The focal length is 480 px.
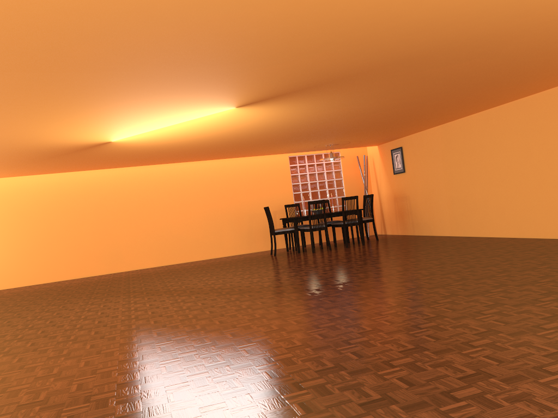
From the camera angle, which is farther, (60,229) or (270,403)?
(60,229)

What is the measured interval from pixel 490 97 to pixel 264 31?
382cm

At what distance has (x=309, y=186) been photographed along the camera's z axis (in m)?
9.26

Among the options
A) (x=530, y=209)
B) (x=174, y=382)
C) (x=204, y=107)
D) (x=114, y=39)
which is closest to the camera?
(x=174, y=382)

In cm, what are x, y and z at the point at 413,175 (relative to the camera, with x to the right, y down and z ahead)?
(229, -57, 821)

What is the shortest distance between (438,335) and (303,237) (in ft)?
20.4

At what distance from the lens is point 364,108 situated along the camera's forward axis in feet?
17.3

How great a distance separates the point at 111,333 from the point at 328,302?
157cm

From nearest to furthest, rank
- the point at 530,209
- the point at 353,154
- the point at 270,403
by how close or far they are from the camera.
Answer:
the point at 270,403
the point at 530,209
the point at 353,154

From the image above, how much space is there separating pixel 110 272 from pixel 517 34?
6960 mm

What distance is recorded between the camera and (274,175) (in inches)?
357

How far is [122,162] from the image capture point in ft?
23.7

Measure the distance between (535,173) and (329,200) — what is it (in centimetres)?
416

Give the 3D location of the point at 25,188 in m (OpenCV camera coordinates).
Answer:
(-4.09, -0.34, 7.79)

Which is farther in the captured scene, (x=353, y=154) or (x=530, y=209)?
(x=353, y=154)

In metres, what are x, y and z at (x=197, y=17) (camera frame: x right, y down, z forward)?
(-0.40, -0.94, 2.37)

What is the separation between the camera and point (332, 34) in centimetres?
284

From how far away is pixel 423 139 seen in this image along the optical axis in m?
7.84

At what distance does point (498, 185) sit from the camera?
6386 millimetres

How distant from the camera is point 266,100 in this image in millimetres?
4328

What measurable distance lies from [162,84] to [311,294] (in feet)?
6.58

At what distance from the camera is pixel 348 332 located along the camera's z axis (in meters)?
2.70

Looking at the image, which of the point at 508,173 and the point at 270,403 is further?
the point at 508,173
